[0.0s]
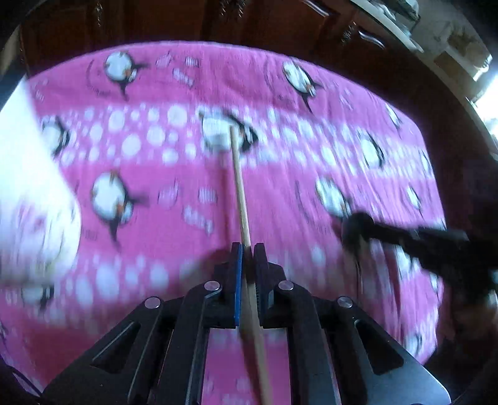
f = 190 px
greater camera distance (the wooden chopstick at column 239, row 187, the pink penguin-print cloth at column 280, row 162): The pink penguin-print cloth
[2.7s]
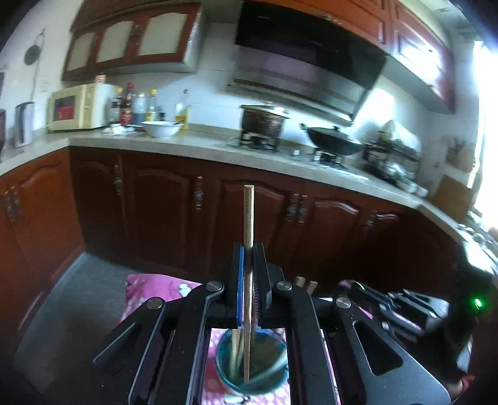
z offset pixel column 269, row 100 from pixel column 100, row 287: 0.316 m
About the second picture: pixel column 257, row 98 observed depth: 1.096 m
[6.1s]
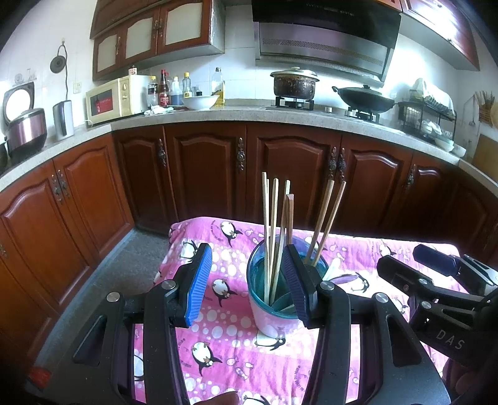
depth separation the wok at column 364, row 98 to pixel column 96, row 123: 0.274 m
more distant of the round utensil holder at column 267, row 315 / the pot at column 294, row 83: The pot
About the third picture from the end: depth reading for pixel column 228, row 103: 0.170 m
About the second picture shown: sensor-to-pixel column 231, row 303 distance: 0.070 m
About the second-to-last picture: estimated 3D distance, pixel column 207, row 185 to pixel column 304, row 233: 0.487 m
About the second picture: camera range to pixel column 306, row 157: 0.913 m
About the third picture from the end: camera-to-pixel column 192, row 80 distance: 0.154 m
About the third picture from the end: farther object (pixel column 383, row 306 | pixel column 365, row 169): Pixel column 365, row 169
